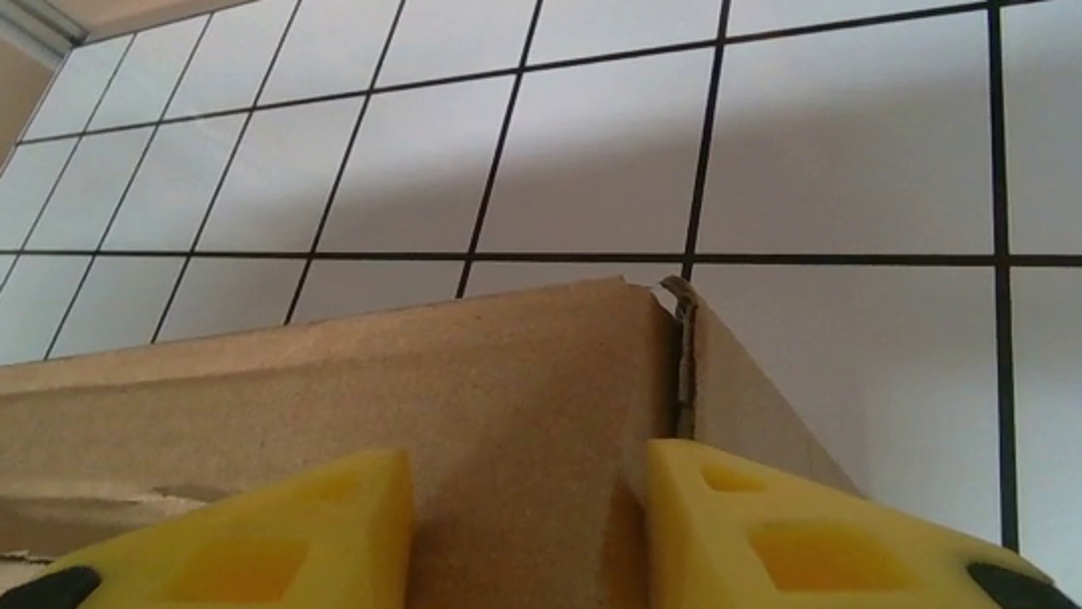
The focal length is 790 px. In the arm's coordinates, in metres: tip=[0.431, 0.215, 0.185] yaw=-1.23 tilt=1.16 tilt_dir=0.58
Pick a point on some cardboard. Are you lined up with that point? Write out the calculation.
Cardboard: at (525, 399)
Going straight down, the gripper lands at: (528, 488)
Error right in the image: about 0.000 m
Error up in the image: about 0.012 m
Image right, in the arm's axes = (cos(yaw), sin(yaw)) = (cos(-1.23), sin(-1.23)) = (0.334, -0.942)
Image up, in the arm's axes = (-sin(yaw), cos(yaw)) = (0.942, 0.334)
Move = error right * image right + error up * image up = 0.000 * (0.334, -0.942) + 0.012 * (0.942, 0.334) = (0.011, 0.004) m
Target = tip + move = (0.431, 0.215) + (0.011, 0.004) = (0.442, 0.219) m
Distance to move = sqrt(0.011^2 + 0.004^2) = 0.012 m
Lined up (within 0.02 m)? 0.012 < 0.02, so yes
